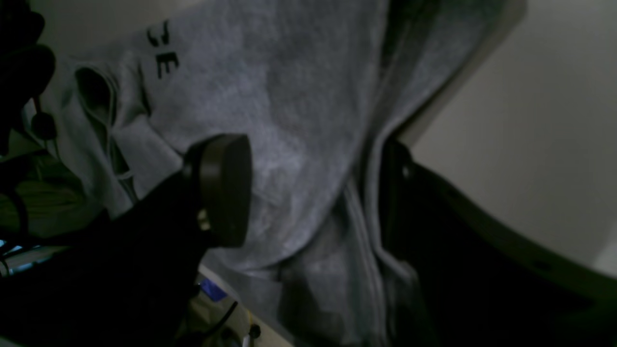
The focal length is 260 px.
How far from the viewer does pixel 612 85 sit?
0.201ft
